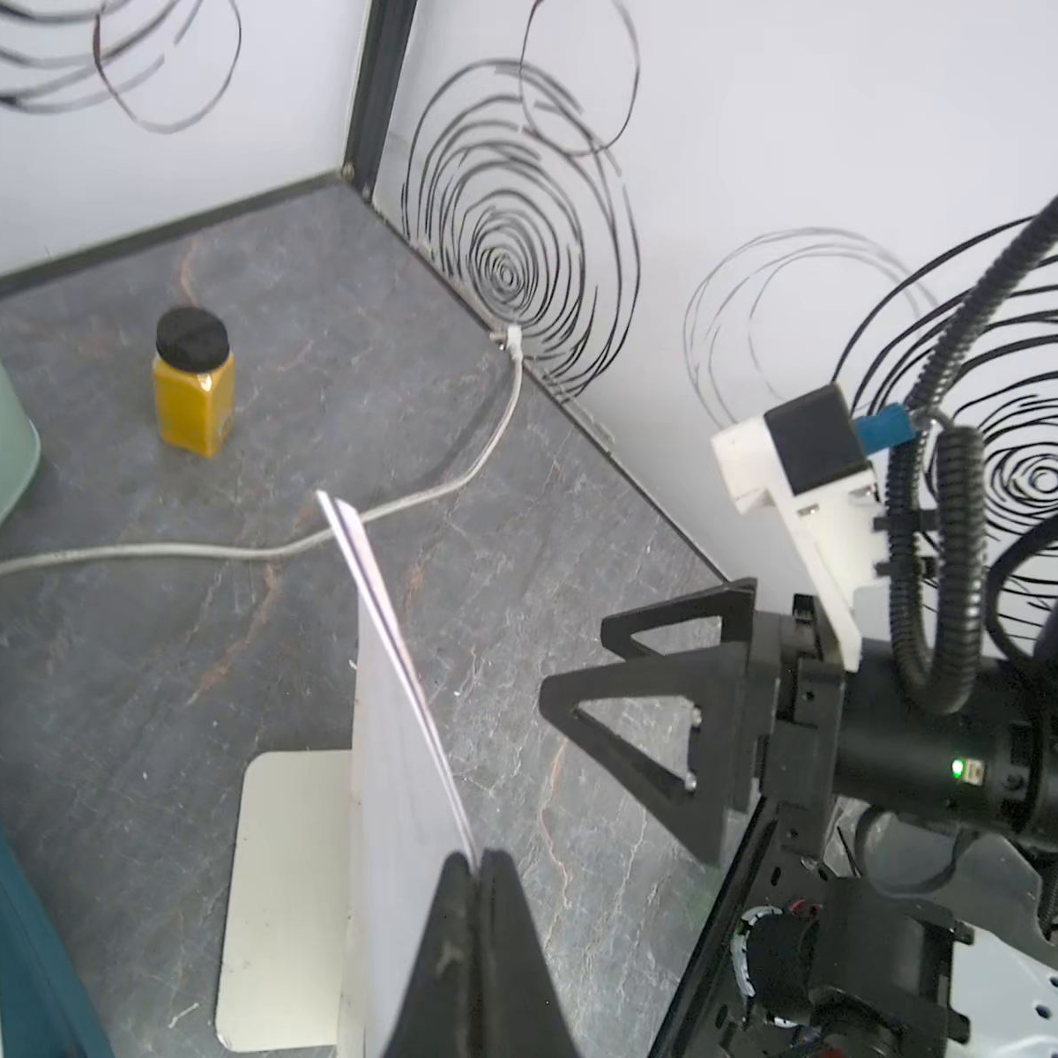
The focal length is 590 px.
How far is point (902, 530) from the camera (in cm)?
21.3
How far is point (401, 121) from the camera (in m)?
0.645
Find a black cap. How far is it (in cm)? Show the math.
Pixel: (190, 332)
Opposite edges: (193, 307), (193, 373)
Span in pixels = 373 − 307 = 66 px
Real span ≈ 4.2 cm
Depth = focal length × real span ÷ span in pixels = 590 × 4.2 ÷ 66 = 37.5 cm
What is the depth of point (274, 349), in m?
0.528
